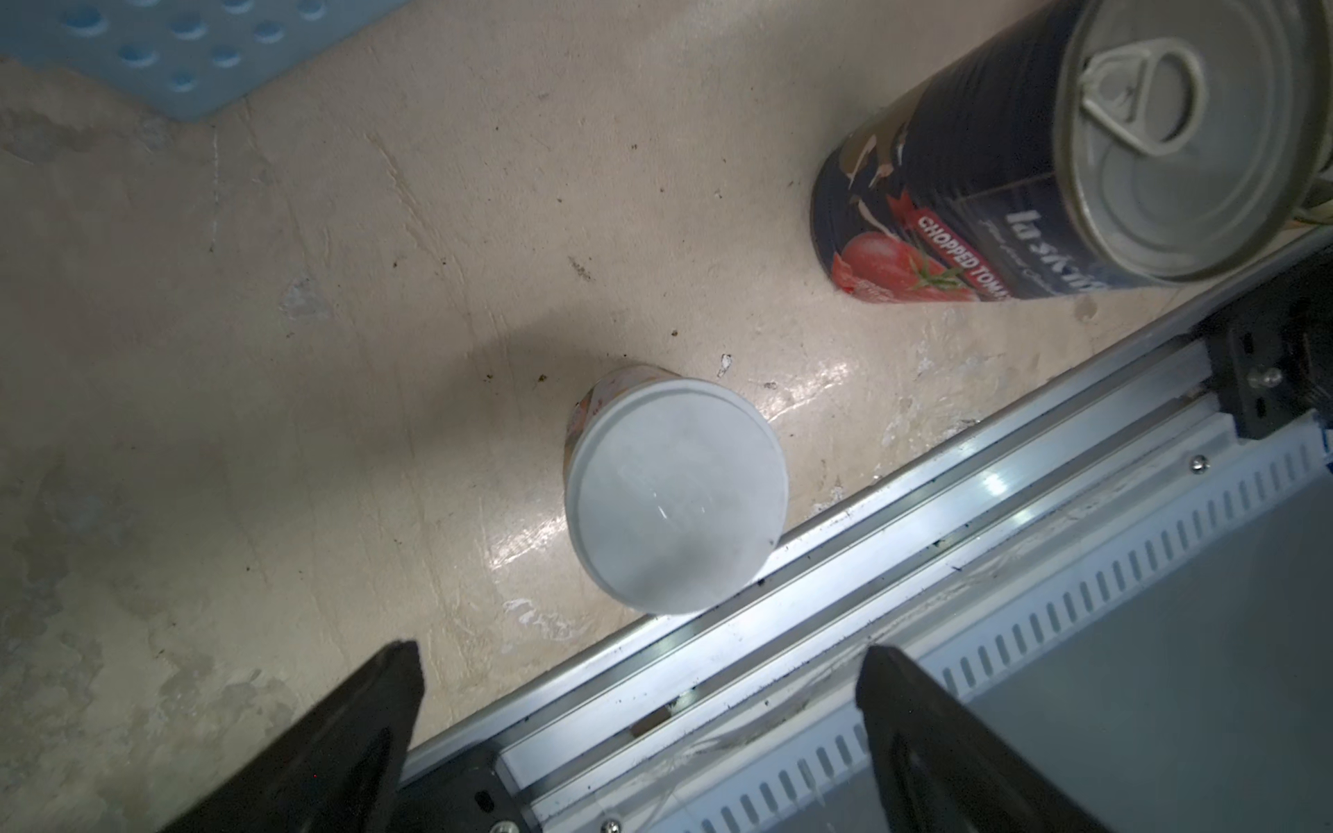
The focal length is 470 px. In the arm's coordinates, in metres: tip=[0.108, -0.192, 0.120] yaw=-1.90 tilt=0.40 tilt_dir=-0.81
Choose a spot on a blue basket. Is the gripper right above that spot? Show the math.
Blue basket: at (182, 53)
Spot straight below the gripper: (626, 584)
Error right in the image ≈ -0.120 m
Error up in the image ≈ 0.141 m
Image right, in the arm's axes = (cos(yaw), sin(yaw)) = (cos(-1.90), sin(-1.90)) = (-0.323, -0.946)
Image up, in the arm's axes = (-sin(yaw), cos(yaw)) = (0.946, -0.323)
Move = error right × image right + error up × image up = -0.120 × (-0.323, -0.946) + 0.141 × (0.946, -0.323) = (0.172, 0.068) m
New position = tip + move = (0.108, -0.192) + (0.172, 0.068) = (0.280, -0.124) m
Distance to move = √(0.172² + 0.068²) = 0.185 m
Lined up (within 0.02 m)? 0.185 ≥ 0.02, so no
